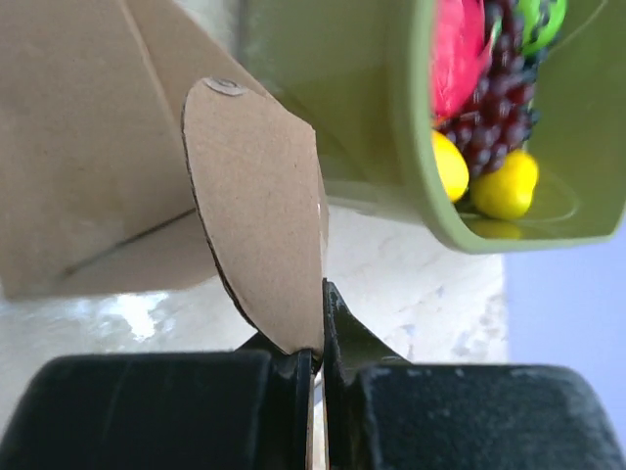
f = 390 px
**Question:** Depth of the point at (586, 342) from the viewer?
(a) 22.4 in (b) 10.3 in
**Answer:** a

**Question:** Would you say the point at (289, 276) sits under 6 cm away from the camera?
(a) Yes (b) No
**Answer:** b

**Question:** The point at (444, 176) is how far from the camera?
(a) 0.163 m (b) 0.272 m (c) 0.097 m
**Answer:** b

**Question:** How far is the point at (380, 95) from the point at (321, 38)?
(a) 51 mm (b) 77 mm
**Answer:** a

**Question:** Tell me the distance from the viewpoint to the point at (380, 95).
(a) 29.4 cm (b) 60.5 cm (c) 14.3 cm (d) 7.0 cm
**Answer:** c

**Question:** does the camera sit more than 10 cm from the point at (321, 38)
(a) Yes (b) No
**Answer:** a

